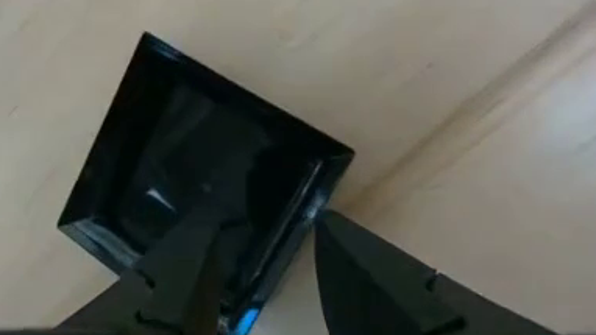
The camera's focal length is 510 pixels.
Q: Please estimate how far pixel (x=531, y=151) lies from pixel (x=278, y=176).
A: 3.5 centimetres
B: 2.1 centimetres
C: 9.8 centimetres
D: 5.8 centimetres
A: D: 5.8 centimetres
Q: How far apart, point to point, are pixel (x=498, y=52) and pixel (x=525, y=0)?
A: 2.3 centimetres
B: 1.2 centimetres
A: B: 1.2 centimetres
Q: Give me the range from the camera to pixel (x=498, y=52).
A: 12.3 centimetres
B: 3.1 centimetres
C: 24.3 centimetres
D: 6.2 centimetres
A: A: 12.3 centimetres
Q: Can you tell how far pixel (x=531, y=151) is from the camera?
A: 55.6 centimetres
B: 26.2 centimetres
C: 12.4 centimetres
D: 118.0 centimetres
A: C: 12.4 centimetres
Q: How far apart are pixel (x=549, y=159) and pixel (x=184, y=84) in real space, point to point?
A: 6.2 centimetres
B: 8.8 centimetres
C: 4.4 centimetres
A: B: 8.8 centimetres
Q: how far away is pixel (x=549, y=159) from the camera in this shot
A: 6.4 centimetres
B: 23.4 centimetres
C: 12.3 centimetres
A: C: 12.3 centimetres
Q: Work out how far pixel (x=278, y=176) is from the camera's viewpoint.
A: 21.1 centimetres
B: 13.0 centimetres
C: 4.9 centimetres
D: 8.0 centimetres
A: B: 13.0 centimetres
